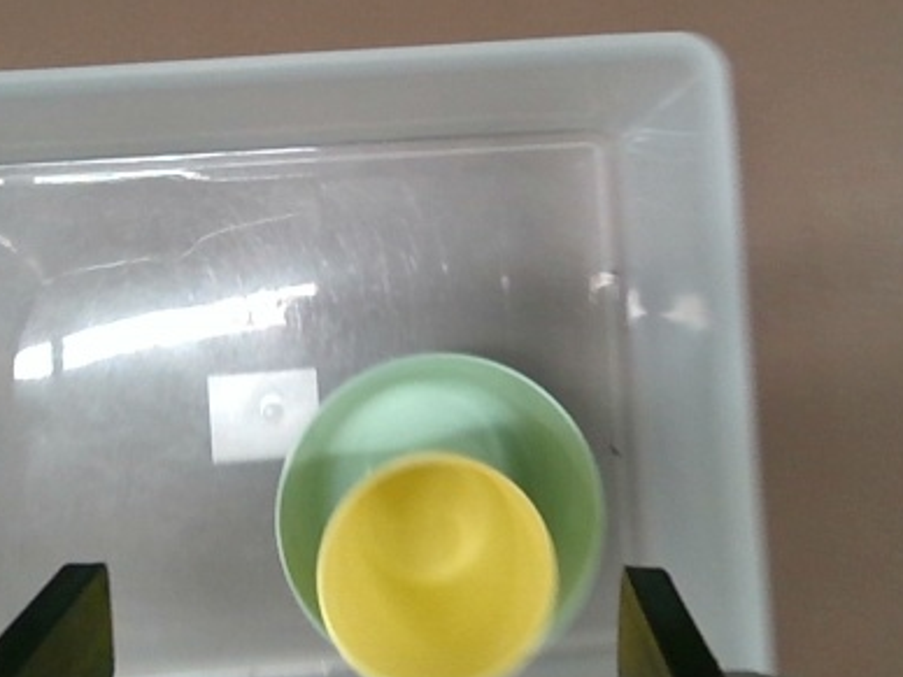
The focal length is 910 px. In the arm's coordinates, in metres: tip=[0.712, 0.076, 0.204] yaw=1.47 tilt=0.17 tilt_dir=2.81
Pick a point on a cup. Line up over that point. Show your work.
Cup: pixel (443, 506)
Going straight down, the gripper lands at: (377, 492)
Error right in the picture: about 0.024 m
Error up in the picture: about -0.007 m
Picture right, in the arm's axes = (cos(yaw), sin(yaw)) = (cos(1.47), sin(1.47)) = (0.101, 0.995)
Picture up, in the arm's axes = (-sin(yaw), cos(yaw)) = (-0.995, 0.101)
Move = error right * picture right + error up * picture up = 0.024 * (0.101, 0.995) + (-0.007) * (-0.995, 0.101) = (0.009, 0.023) m
Goal = tip + move = (0.712, 0.076) + (0.009, 0.023) = (0.721, 0.099) m
Length of the move = sqrt(0.009^2 + 0.023^2) = 0.025 m
Already lined up (within 0.02 m)? 0.025 >= 0.02, so no
